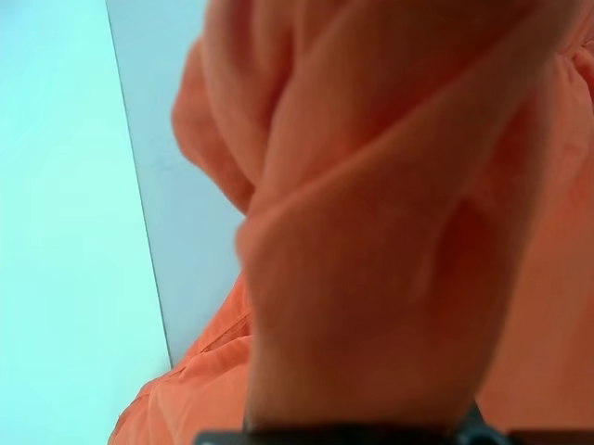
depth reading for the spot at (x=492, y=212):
6.7cm.
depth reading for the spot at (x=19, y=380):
31.3cm.
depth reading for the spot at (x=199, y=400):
16.6cm.
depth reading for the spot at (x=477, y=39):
5.8cm.
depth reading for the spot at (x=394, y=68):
6.0cm.
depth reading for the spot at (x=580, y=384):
14.8cm.
